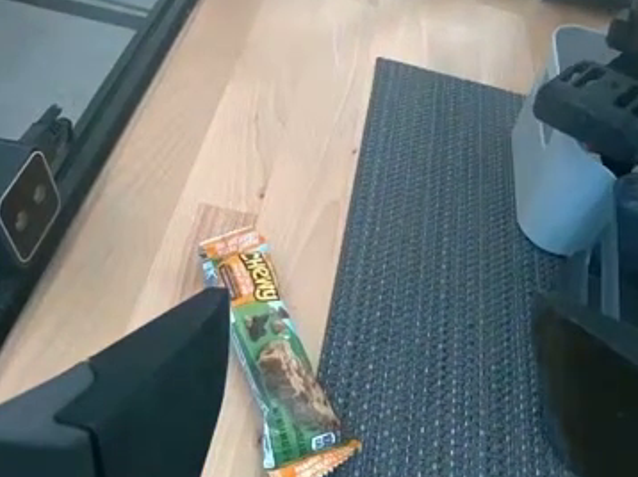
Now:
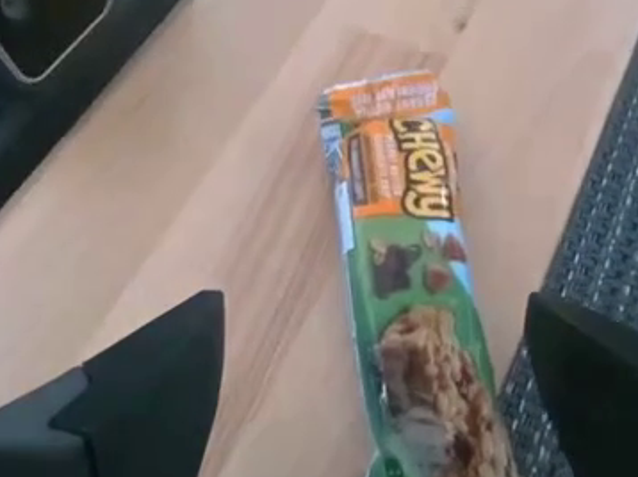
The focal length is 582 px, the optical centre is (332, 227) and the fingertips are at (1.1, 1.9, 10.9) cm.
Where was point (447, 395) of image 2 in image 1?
[293, 376]
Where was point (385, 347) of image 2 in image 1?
[261, 362]
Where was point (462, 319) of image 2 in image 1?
[293, 343]
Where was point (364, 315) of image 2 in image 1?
[247, 350]
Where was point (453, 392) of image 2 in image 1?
[295, 375]
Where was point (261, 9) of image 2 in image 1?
[143, 197]
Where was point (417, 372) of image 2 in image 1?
[278, 369]
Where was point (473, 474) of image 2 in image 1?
[310, 406]
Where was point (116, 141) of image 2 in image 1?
[75, 288]
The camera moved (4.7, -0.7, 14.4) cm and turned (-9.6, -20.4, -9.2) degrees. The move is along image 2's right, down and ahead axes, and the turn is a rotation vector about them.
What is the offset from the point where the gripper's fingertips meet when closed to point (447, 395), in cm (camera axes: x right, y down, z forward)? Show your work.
Match in image 1: (293, 376)
Lens distortion: small
Corrected for the turn = (293, 376) rotated by (9.6, 20.4, 9.2) degrees = (487, 287)
Disparity in y = 287 - 395 = -108 px
Pixels from centre = 287 - 227 = 60 px
Depth = (focal length * move down - pixels from centre * move ahead) / disparity = (582 * (-0.7) - 60 * 14.4) / (-108) = (-407.4 - 864) / (-108) = -1271.4 / (-108) = 11.8 cm
Right of the camera = (x - centre x) * depth / focal length = (447 - 332) * 11.8 / 582 = 2.3 cm
Down from the camera = (y - centre y) * depth / focal length = (395 - 227) * 11.8 / 582 = 3.4 cm
From the fingertips = (right, down, depth) - fingertips = (2.3, 3.4, 11.8) - (1.1, 1.9, 10.9) = (1.2, 1.5, 0.9) cm
Between the fingers? maybe
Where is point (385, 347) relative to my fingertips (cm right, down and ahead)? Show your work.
Match in image 1: (261, 362)
Lens distortion: small
Corrected for the turn = (261, 362) rotated by (9.6, 20.4, 9.2) degrees = (457, 267)
Disparity in y = 267 - 347 = -80 px
Pixels from centre = 267 - 227 = 40 px
Depth = (focal length * move down - pixels from centre * move ahead) / disparity = (582 * (-0.7) - 40 * 14.4) / (-80) = (-407.4 - 576) / (-80) = -983.4 / (-80) = 12.3 cm
Right of the camera = (x - centre x) * depth / focal length = (385 - 332) * 12.3 / 582 = 1.1 cm
Down from the camera = (y - centre y) * depth / focal length = (347 - 227) * 12.3 / 582 = 2.5 cm
From the fingertips = (right, down, depth) - fingertips = (1.1, 2.5, 12.3) - (1.1, 1.9, 10.9) = (0.0, 0.6, 1.4) cm
Between the fingers? maybe
